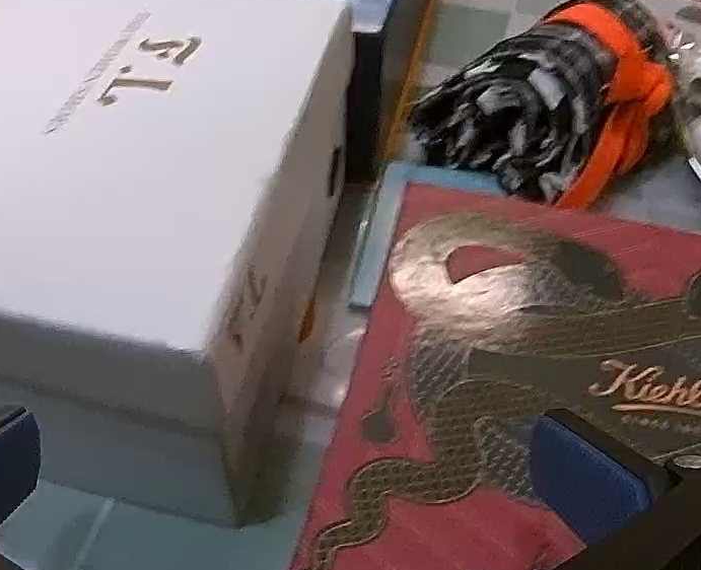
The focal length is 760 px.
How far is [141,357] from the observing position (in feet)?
0.655

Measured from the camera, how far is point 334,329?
353 mm

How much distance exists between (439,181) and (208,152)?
184 mm

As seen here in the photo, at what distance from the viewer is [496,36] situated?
0.531 meters

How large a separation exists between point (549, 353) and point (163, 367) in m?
0.122

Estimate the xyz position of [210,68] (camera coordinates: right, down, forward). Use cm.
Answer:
(-5.4, -8.5, 28.6)

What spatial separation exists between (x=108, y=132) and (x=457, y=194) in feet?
0.436

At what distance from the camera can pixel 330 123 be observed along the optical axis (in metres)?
0.330

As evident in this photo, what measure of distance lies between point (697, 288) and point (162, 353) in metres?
0.188

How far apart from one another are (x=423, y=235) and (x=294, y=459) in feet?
0.353

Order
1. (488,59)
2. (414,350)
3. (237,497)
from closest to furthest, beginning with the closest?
(414,350) < (237,497) < (488,59)

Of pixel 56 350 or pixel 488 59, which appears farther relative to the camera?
pixel 488 59

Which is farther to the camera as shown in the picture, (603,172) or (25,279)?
(603,172)

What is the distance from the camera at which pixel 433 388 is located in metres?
0.232

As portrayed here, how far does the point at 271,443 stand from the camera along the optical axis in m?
0.312

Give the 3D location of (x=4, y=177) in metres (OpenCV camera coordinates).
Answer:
(-0.120, -0.036, 0.243)

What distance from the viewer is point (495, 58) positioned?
0.356m

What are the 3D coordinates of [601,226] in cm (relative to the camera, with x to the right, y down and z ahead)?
(9.6, -2.1, 27.9)

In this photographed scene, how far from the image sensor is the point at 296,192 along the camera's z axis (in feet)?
0.927

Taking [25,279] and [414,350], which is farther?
[414,350]

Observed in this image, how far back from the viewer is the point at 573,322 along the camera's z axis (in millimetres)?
250

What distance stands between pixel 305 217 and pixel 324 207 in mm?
51

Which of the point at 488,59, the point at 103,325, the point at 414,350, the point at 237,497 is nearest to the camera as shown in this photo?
the point at 103,325
